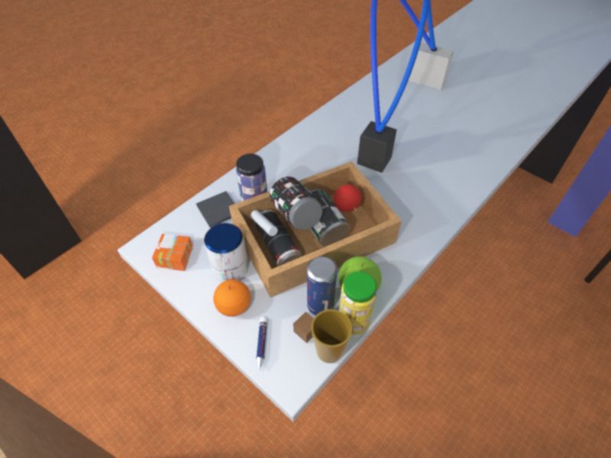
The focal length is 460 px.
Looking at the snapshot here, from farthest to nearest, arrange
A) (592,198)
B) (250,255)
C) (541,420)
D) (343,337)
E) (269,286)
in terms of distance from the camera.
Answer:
(592,198) > (541,420) > (250,255) > (269,286) > (343,337)

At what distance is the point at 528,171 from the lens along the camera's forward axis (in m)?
2.362

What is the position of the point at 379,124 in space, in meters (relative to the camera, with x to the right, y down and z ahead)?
(0.174, -0.243, 1.061)

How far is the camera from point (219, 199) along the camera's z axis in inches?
41.78

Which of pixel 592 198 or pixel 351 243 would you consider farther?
pixel 592 198

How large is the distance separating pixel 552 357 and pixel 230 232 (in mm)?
1479

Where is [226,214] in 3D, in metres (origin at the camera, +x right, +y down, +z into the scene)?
(-0.179, -0.032, 1.032)

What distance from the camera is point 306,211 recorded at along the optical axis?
88.9 centimetres

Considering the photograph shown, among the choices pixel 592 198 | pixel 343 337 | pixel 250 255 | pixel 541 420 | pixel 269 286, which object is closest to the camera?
pixel 343 337

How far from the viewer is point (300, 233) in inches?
39.58

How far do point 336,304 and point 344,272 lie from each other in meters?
0.074

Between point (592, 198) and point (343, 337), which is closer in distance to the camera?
point (343, 337)

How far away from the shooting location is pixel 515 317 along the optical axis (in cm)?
185.1

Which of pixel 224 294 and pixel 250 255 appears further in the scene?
pixel 250 255

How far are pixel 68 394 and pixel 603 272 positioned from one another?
7.312 feet

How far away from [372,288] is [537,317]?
1389mm

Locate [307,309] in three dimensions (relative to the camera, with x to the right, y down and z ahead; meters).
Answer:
(0.004, 0.158, 0.891)

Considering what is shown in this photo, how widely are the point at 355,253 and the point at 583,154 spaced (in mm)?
2104

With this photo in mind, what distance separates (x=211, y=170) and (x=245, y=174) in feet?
4.953

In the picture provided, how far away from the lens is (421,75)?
4.375ft

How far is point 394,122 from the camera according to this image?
124.7 centimetres

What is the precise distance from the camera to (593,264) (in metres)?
2.009

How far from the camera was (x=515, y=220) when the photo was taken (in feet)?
7.102
